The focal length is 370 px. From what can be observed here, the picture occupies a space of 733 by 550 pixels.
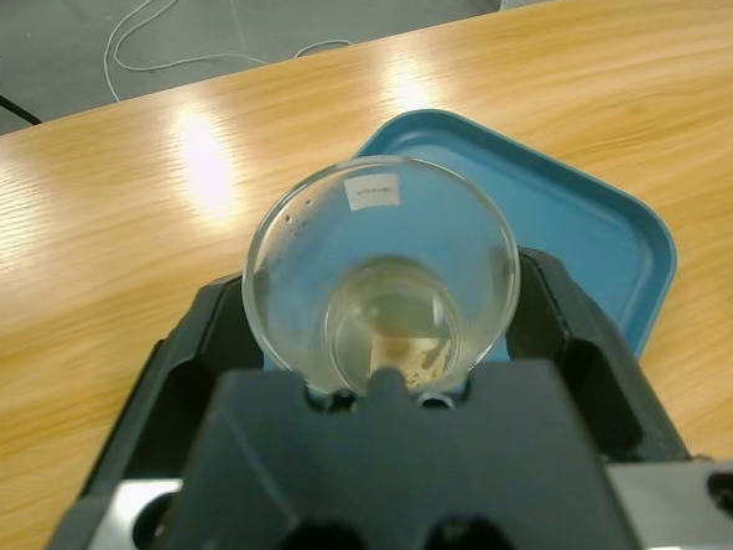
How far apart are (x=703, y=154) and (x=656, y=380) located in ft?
0.50

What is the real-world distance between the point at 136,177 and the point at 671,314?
300mm

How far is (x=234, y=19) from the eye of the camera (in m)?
1.57

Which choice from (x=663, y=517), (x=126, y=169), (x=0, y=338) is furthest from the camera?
(x=126, y=169)

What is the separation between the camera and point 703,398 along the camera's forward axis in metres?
0.16

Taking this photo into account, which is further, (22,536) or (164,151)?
(164,151)

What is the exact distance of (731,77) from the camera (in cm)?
24.5

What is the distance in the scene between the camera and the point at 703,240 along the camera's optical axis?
191mm

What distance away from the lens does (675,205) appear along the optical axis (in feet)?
0.66

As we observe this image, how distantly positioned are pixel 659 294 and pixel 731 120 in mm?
156

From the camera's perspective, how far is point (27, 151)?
0.24m

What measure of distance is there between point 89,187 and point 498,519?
0.27 metres

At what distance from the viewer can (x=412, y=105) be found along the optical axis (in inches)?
9.50

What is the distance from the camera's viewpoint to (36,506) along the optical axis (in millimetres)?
150

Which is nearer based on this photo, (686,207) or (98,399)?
(98,399)

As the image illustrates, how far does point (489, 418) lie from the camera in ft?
0.16

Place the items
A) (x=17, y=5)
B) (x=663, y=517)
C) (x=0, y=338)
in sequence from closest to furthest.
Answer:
1. (x=663, y=517)
2. (x=0, y=338)
3. (x=17, y=5)

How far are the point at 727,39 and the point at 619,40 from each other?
88 millimetres

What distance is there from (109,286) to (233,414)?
181 mm

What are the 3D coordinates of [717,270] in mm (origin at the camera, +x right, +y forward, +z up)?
(182, 183, 2)

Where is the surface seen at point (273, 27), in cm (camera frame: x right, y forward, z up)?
(-37.5, 153.7, 99.2)

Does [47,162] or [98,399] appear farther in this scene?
[47,162]

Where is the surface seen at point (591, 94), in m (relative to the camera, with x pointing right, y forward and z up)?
(0.146, 0.241, 0.117)
